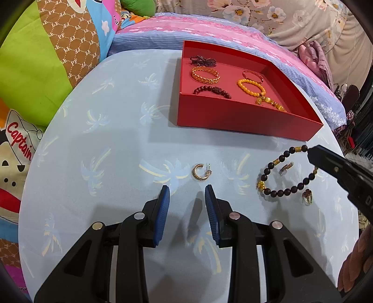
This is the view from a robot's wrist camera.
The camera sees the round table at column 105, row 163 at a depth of 14 cm.
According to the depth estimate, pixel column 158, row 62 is 28 cm from the camera.
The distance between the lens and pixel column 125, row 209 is 12 cm.
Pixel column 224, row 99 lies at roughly 14 cm from the camera.
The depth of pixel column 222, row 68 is 29 cm.
